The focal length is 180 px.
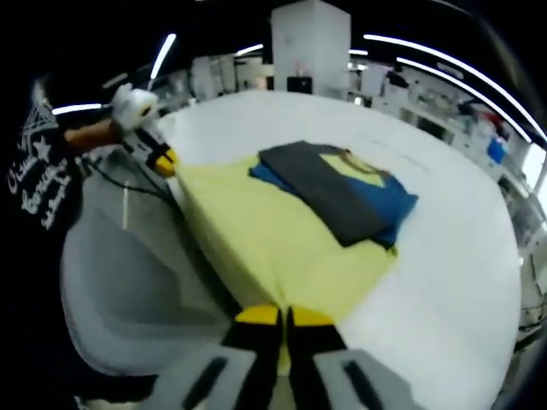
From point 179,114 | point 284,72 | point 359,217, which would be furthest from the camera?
point 284,72

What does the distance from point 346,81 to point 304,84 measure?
0.620 meters

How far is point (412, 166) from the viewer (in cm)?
38.9

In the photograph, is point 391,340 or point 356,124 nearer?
point 391,340

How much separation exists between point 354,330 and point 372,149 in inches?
18.82

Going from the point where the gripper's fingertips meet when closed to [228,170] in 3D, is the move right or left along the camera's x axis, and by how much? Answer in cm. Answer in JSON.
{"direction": "left", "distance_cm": 10.1}

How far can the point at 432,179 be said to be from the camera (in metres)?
0.352

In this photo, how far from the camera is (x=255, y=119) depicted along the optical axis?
0.660m

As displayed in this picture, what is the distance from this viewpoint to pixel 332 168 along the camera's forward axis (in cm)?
33.1

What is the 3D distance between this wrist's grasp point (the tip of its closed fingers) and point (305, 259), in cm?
5.6

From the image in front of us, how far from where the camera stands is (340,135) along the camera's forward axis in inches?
20.10

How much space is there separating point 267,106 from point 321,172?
2.542 feet

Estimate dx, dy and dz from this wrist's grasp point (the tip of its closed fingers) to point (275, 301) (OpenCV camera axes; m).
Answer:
(-0.015, 0.000, -0.013)

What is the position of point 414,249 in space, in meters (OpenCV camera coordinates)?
(0.204, 0.044, 0.217)

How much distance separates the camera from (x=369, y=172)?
1.088 ft

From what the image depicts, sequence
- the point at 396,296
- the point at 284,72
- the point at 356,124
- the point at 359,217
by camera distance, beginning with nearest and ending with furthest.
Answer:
the point at 396,296, the point at 359,217, the point at 356,124, the point at 284,72

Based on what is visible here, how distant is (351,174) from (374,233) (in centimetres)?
14.5

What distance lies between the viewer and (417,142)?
54.8cm

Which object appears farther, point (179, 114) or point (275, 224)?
point (179, 114)

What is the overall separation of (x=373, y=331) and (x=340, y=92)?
9.902 feet

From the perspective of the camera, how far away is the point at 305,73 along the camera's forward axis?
1.988 metres

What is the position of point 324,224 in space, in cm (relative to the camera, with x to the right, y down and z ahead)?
(5.8, 0.4, 23.6)

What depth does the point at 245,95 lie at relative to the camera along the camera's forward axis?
1.333 m

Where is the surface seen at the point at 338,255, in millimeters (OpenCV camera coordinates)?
(63, 38, 188)

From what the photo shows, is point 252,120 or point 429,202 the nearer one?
point 429,202

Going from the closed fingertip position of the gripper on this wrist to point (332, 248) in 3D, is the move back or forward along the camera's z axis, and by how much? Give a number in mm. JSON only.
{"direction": "forward", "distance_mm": 68}

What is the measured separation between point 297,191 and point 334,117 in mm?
601
